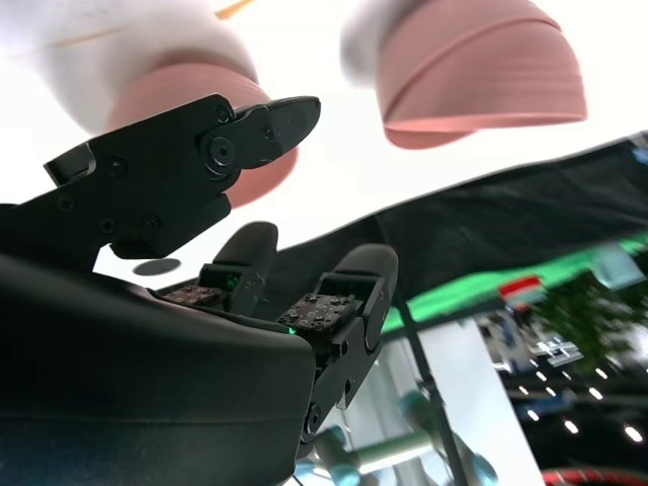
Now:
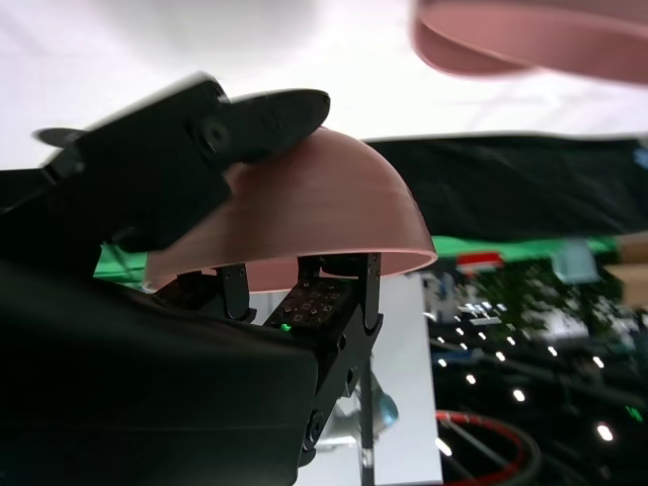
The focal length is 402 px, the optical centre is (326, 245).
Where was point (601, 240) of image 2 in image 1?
[635, 239]
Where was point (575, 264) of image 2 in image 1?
[617, 269]
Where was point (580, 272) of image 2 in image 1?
[625, 275]
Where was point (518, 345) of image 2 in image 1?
[612, 377]
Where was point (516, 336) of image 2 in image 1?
[605, 366]
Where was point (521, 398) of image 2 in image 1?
[638, 437]
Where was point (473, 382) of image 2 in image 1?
[575, 430]
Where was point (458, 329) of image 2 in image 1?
[538, 374]
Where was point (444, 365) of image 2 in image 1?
[537, 418]
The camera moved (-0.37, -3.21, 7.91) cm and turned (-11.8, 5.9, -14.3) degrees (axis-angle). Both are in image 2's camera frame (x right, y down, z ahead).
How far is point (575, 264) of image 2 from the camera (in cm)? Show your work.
In image 1: (617, 269)
Lens distortion: small
With the camera's turn undone = (617, 269) rotated by (11.8, -5.9, 14.3) degrees = (553, 249)
Parallax in x = 553 - 575 = -22 px
Pixels from centre = 553 - 326 = 227 px
Depth = (focal length × move right - pixels from centre × move ahead) / parallax = (402 × (-0.37) - 227 × 7.91) / (-22) = (-148.74 - 1795.57) / (-22) = -1944.31 / (-22) = 88.4 cm
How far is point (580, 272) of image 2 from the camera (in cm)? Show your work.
In image 1: (625, 275)
Lens distortion: small
With the camera's turn undone = (625, 275) rotated by (11.8, -5.9, 14.3) degrees = (557, 256)
Parallax in x = 557 - 580 = -23 px
Pixels from centre = 557 - 326 = 231 px
Depth = (focal length × move right - pixels from centre × move ahead) / parallax = (402 × (-0.37) - 231 × 7.91) / (-23) = (-148.74 - 1827.21) / (-23) = -1975.95 / (-23) = 85.9 cm
